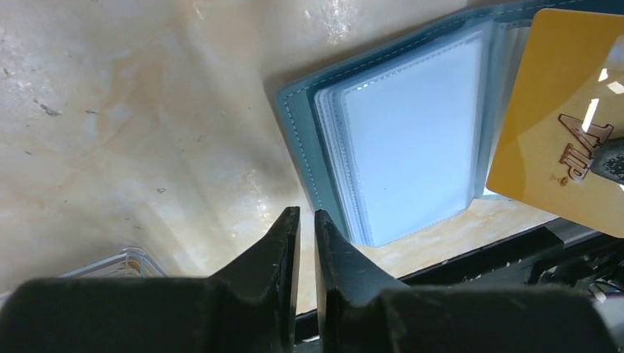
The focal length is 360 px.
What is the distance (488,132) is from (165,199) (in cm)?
13.9

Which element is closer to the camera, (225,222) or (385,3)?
(385,3)

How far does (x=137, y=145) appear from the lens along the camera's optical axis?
124 mm

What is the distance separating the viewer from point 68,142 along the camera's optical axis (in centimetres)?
11.6

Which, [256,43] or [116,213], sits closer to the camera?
[256,43]

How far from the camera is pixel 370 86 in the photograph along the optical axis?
0.402 ft

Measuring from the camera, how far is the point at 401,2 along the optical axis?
12.0 centimetres

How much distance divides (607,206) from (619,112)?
0.038 meters

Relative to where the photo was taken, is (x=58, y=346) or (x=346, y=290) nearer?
(x=58, y=346)

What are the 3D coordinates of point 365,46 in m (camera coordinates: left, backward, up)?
(-0.019, -0.126, 0.046)

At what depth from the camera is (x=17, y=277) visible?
14.5 centimetres

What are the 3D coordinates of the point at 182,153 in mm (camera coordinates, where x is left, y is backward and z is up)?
(49, -132, 9)

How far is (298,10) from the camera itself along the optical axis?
4.38 inches

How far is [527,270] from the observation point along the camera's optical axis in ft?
0.959

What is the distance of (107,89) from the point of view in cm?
10.9

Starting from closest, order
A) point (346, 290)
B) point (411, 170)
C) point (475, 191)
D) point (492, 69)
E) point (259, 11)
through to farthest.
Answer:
point (346, 290)
point (259, 11)
point (492, 69)
point (411, 170)
point (475, 191)

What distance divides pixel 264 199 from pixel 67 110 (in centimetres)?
8.1

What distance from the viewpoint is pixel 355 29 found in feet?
0.396

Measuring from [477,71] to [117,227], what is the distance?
0.505 ft

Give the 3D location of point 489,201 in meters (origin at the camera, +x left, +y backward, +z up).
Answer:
(-0.106, -0.214, -0.015)

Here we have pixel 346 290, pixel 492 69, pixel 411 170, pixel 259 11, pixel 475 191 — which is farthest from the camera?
pixel 475 191

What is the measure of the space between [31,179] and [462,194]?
0.180m

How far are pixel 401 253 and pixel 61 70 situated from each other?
193 mm
